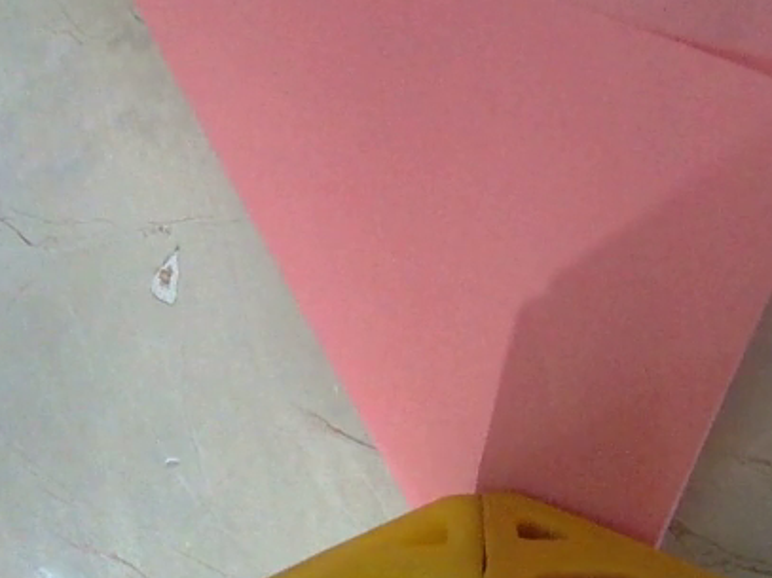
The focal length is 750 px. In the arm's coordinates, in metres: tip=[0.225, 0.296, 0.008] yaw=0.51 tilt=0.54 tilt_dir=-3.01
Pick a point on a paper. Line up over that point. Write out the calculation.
Paper: at (530, 207)
Going straight down, the gripper lands at: (491, 530)
Gap right in the image ≈ 0.008 m
Gap up in the image ≈ 0.043 m
Image right, in the arm's axes = (cos(yaw), sin(yaw)) = (cos(0.51), sin(0.51)) = (0.873, 0.488)
Image up, in the arm's axes = (-sin(yaw), cos(yaw)) = (-0.488, 0.873)
Move = gap right * image right + gap up * image up = 0.008 * (0.873, 0.488) + 0.043 * (-0.488, 0.873) = (-0.014, 0.041) m
Target = tip + move = (0.225, 0.296) + (-0.014, 0.041) = (0.211, 0.337) m
Length of the move = sqrt((-0.014)^2 + 0.041^2) = 0.043 m
Lined up to begin with (within 0.02 m)? 0.043 >= 0.02, so no
